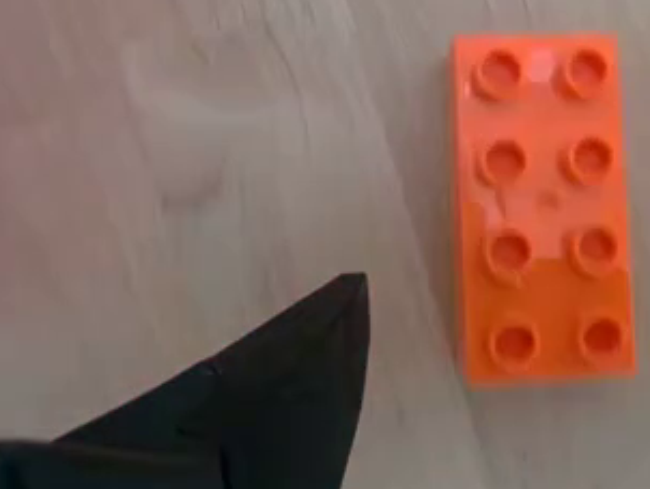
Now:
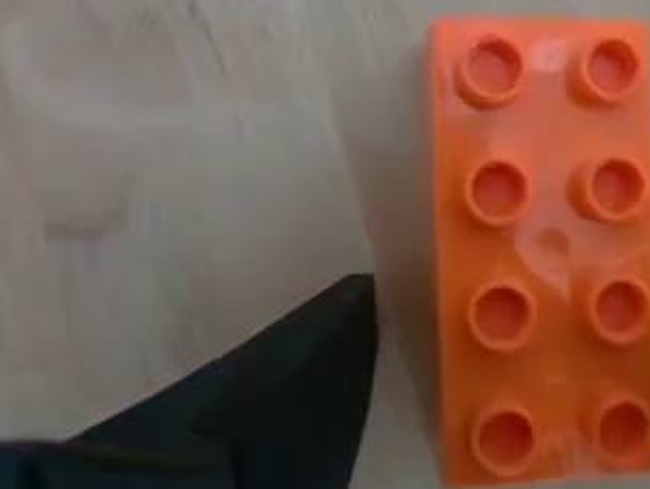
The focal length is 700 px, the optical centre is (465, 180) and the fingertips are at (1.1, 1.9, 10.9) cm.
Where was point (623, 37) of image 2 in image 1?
[595, 47]
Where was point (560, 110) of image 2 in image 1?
[549, 102]
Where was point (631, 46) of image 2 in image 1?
[602, 53]
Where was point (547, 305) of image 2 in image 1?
[542, 247]
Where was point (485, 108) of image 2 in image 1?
[494, 102]
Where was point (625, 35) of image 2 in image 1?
[597, 45]
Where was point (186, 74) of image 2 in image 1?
[262, 80]
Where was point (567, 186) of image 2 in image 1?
[556, 158]
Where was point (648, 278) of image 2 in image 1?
[619, 227]
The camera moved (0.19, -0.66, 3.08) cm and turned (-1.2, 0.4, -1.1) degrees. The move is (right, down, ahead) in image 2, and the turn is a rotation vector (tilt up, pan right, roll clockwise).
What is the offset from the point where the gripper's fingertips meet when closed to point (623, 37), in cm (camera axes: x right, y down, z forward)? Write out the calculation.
Same point in image 1: (595, 47)
Lens distortion: small
Without the rotation = (595, 47) rotated by (1.2, -0.4, 1.1) degrees = (593, 34)
Shift in x = 593 − 623 = -30 px
Pixels from centre = 593 − 465 = 128 px
Depth = (focal length × move right − pixels from centre × move ahead) / shift = (700 × 0.19 − 128 × 3.08) / (-30) = (133 − 394.24) / (-30) = -261.24 / (-30) = 8.7 cm
Right of the camera = (x − centre x) × depth / focal length = (623 − 465) × 8.7 / 700 = 2.0 cm
Down from the camera = (y − centre y) × depth / focal length = (37 − 180) × 8.7 / 700 = -1.8 cm
Offset = (right, down, depth) − fingertips = (2.0, -1.8, 8.7) − (1.1, 1.9, 10.9) = (0.9, -3.7, -2.2) cm
Between the fingers? no
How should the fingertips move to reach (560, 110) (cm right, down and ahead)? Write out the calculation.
Same point in image 1: (549, 102)
Lens distortion: small
Without the rotation = (549, 102) rotated by (1.2, -0.4, 1.1) degrees = (546, 89)
Shift in y = 89 − 110 = -21 px
Pixels from centre = 89 − 180 = -91 px
Depth = (focal length × move down − pixels from centre × move ahead) / shift = (700 × (-0.66) − (-91) × 3.08) / (-21) = (-462 − (-280.28)) / (-21) = -181.72 / (-21) = 8.7 cm
Right of the camera = (x − centre x) × depth / focal length = (560 − 465) × 8.7 / 700 = 1.2 cm
Down from the camera = (y − centre y) × depth / focal length = (110 − 180) × 8.7 / 700 = -0.9 cm
Offset = (right, down, depth) − fingertips = (1.2, -0.9, 8.7) − (1.1, 1.9, 10.9) = (0.1, -2.8, -2.2) cm
Between the fingers? no
